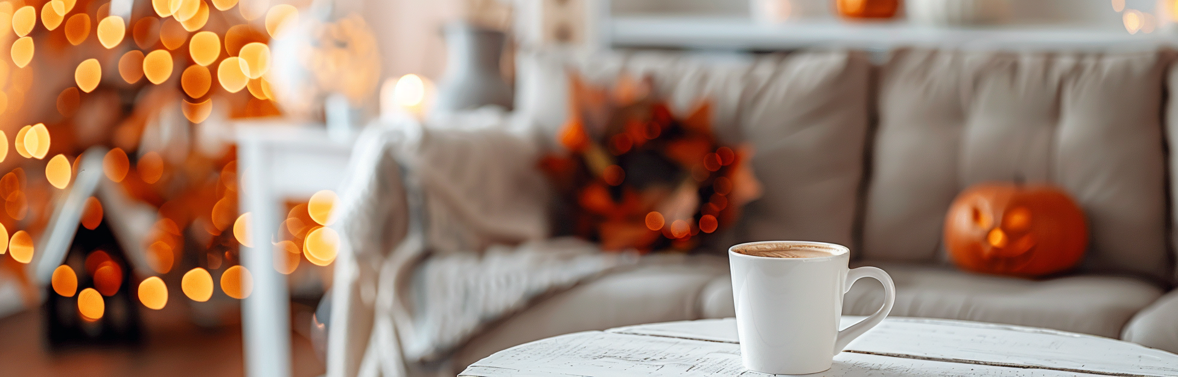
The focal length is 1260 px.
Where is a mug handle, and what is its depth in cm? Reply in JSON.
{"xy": [872, 318], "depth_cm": 89.4}
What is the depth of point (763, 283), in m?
0.874
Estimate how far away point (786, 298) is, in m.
0.871
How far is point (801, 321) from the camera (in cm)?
86.9
